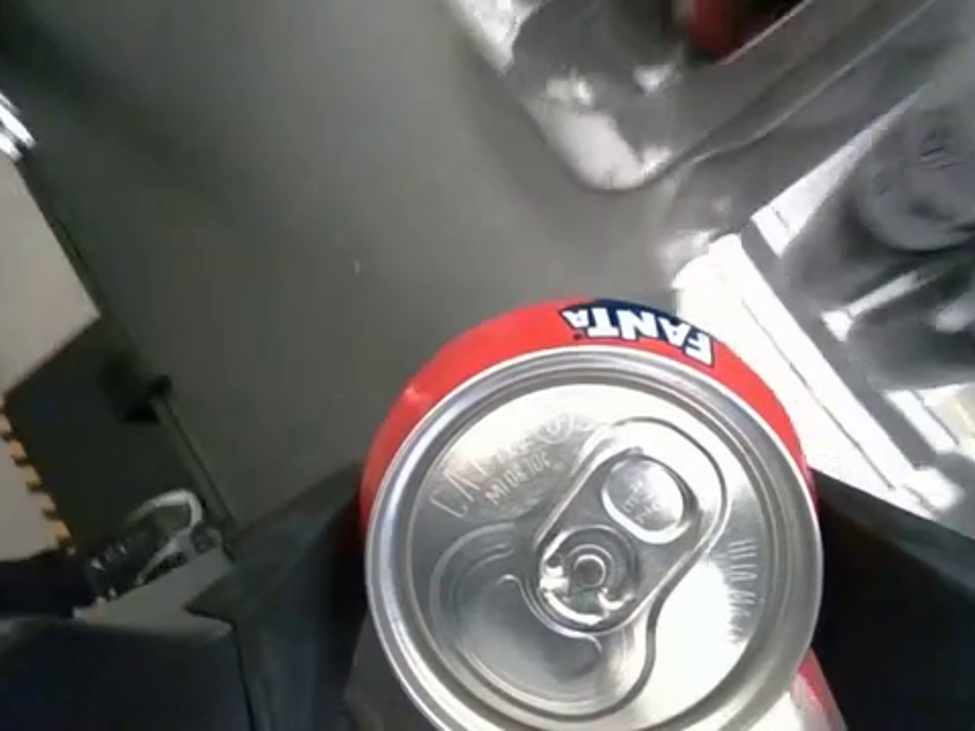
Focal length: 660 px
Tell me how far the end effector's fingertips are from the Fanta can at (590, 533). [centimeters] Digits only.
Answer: 2.8
